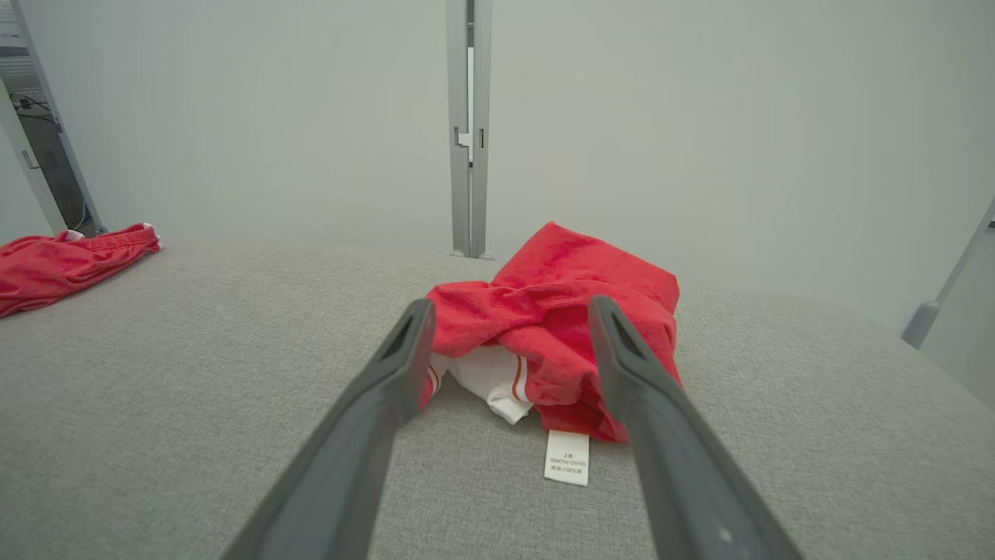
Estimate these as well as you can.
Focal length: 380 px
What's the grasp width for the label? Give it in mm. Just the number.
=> 26
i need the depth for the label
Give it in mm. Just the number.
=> 239
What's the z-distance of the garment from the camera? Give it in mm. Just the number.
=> 251
